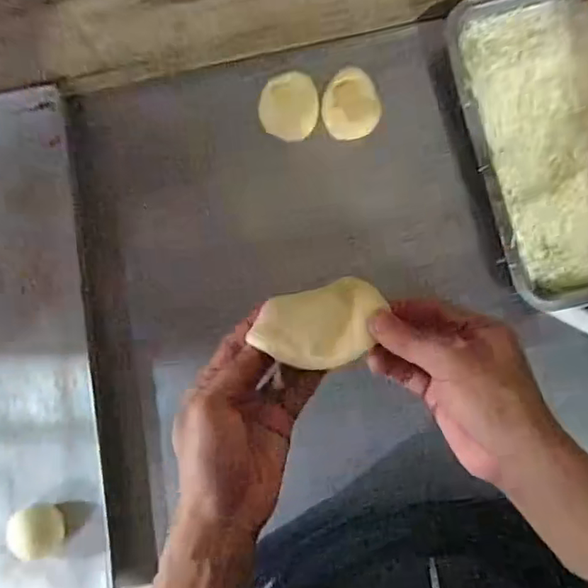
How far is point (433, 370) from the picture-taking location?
345 millimetres

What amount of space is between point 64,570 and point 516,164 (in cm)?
64.0

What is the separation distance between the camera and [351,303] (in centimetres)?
37.5

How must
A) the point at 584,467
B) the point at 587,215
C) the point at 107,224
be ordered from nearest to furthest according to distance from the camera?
the point at 584,467 < the point at 587,215 < the point at 107,224

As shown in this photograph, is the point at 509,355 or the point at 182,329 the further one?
the point at 182,329

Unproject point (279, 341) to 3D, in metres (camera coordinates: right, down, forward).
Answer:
(-0.010, 0.033, 0.384)

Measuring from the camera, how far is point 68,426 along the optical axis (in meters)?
0.62

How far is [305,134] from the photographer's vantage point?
64.1 cm

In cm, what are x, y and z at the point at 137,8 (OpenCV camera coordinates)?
(-15.7, -28.7, 56.3)

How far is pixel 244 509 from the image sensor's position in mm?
345

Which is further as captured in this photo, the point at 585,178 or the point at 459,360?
the point at 585,178

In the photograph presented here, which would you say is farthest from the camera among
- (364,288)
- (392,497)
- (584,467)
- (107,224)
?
(107,224)

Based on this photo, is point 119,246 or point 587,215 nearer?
point 587,215

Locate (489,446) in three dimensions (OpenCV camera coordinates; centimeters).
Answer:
(11.6, 9.0, 33.1)

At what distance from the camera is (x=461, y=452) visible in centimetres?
35.1

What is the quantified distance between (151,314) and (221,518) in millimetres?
355

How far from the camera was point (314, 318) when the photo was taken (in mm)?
380

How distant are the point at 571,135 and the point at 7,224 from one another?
2.201 ft

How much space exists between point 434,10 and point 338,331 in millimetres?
473

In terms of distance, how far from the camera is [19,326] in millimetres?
644

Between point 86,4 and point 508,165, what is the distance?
458 mm

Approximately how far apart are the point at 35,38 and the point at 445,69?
17.30 inches

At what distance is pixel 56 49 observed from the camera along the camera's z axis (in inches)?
23.94
